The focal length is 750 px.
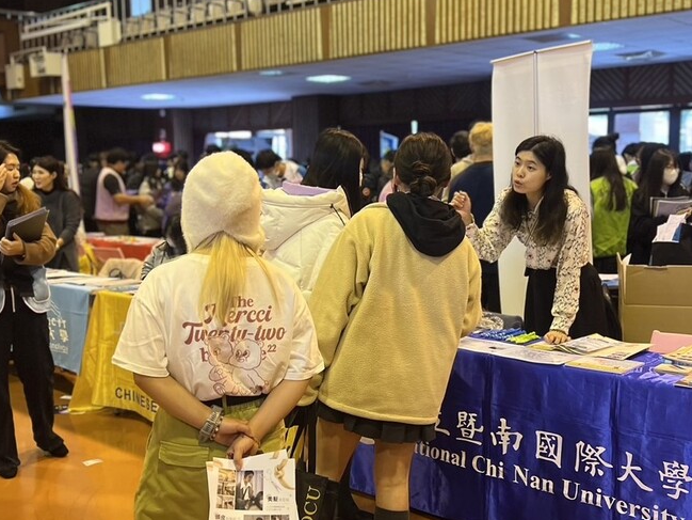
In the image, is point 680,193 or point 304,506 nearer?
point 304,506

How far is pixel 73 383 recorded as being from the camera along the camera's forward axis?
5.13 metres

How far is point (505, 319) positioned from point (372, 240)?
1.24 meters

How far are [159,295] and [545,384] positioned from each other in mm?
1431

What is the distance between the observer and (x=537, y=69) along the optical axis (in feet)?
12.4

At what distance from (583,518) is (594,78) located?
346 inches

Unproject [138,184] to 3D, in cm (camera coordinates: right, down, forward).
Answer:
(-252, -92, 918)

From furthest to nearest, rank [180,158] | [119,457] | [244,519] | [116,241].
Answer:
[180,158]
[116,241]
[119,457]
[244,519]

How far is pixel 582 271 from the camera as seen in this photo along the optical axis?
9.87 ft

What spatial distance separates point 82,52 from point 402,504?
11567 mm

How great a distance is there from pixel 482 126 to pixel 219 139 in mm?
12289

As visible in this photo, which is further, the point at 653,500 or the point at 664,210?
the point at 664,210

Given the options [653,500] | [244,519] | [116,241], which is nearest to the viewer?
[244,519]

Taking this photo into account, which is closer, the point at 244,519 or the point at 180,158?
the point at 244,519

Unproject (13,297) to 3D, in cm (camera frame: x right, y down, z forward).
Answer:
(-151, 17, 342)

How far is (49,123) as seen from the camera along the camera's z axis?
17262mm

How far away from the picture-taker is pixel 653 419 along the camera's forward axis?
229 cm

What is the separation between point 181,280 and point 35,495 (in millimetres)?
2177

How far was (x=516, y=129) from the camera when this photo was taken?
12.9ft

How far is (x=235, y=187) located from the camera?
5.48 ft

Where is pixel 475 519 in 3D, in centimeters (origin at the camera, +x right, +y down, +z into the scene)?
(48, 97, 280)

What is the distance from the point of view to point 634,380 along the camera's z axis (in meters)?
2.32

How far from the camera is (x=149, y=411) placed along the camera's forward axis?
13.4 feet
